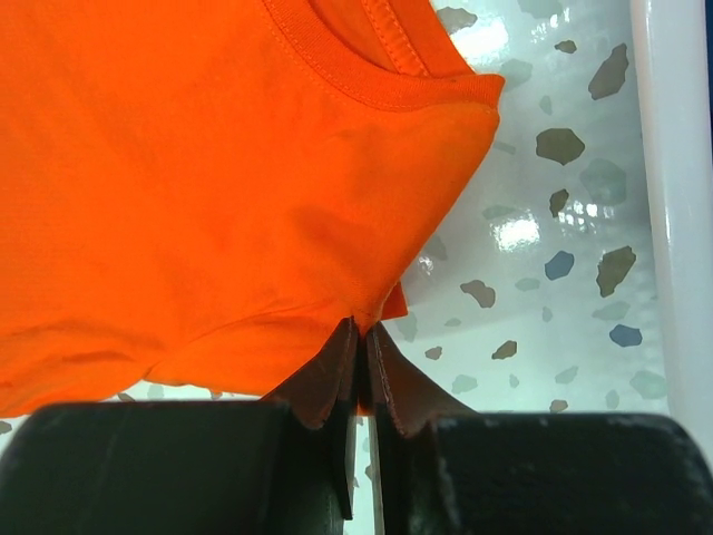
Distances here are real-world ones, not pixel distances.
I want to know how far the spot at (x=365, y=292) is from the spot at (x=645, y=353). About 14.8 centimeters
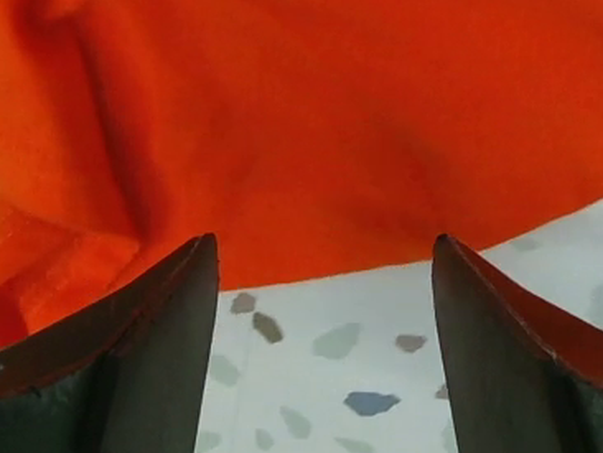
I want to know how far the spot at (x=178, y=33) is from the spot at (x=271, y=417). About 14.7 centimeters
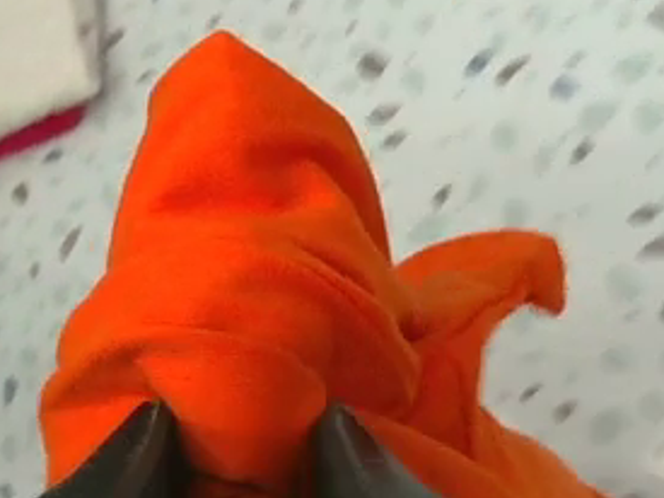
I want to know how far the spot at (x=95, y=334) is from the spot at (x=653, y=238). About 42.8 centimeters
